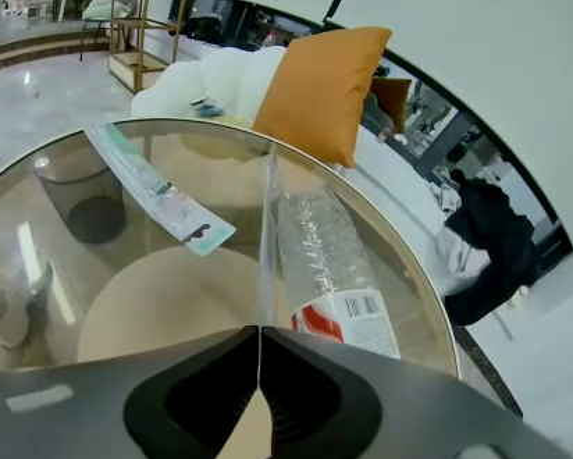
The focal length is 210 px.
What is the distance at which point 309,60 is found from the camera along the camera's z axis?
578mm

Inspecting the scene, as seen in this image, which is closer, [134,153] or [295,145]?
[134,153]

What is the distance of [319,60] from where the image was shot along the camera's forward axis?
55.7 cm

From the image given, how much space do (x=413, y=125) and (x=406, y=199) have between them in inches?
54.59

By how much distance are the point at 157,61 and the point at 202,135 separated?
5.187ft

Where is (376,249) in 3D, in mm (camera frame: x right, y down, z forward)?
(152, 34, 348)

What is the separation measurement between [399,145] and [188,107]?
1.046 meters

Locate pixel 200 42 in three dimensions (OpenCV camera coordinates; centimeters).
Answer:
(-56.2, -131.0, 109.5)

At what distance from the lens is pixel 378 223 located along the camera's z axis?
0.350m

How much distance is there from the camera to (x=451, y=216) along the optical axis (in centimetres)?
77.3

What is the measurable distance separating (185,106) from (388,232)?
2.754 feet

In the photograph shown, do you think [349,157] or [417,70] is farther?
[417,70]

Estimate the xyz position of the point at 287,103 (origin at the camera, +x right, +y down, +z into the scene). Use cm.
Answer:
(0.8, -38.6, 59.1)

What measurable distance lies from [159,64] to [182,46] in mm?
247

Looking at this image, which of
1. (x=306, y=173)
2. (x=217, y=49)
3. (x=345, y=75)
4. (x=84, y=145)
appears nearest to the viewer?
(x=84, y=145)

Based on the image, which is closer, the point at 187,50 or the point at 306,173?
the point at 306,173

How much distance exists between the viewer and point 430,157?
0.925 m

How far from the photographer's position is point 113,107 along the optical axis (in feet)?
2.917

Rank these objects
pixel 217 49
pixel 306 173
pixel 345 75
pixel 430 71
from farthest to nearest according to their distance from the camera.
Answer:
pixel 217 49 > pixel 430 71 > pixel 345 75 > pixel 306 173

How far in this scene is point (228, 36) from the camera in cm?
124.3

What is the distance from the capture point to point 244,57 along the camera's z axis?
793 millimetres

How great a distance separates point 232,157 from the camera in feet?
1.063

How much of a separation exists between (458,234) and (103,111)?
1.849 meters
